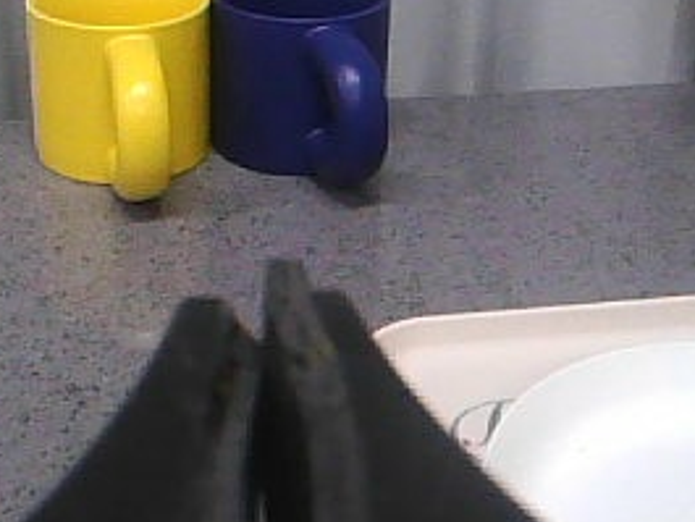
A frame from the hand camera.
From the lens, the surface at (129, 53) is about 563 millimeters away.
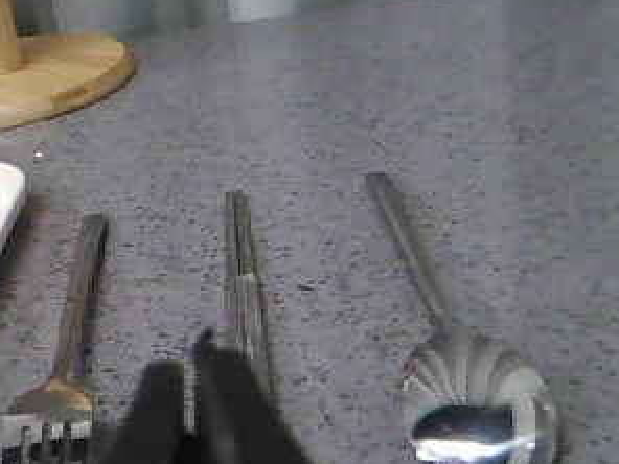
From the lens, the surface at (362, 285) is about 342 millimeters away.
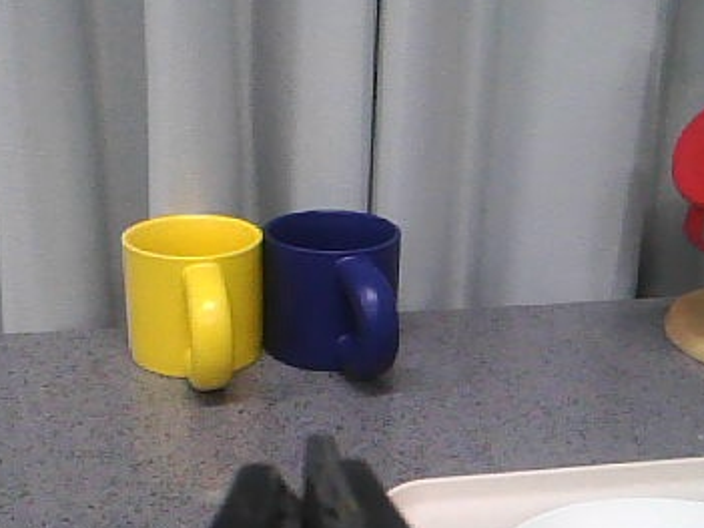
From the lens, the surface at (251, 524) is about 100 millimeters away.
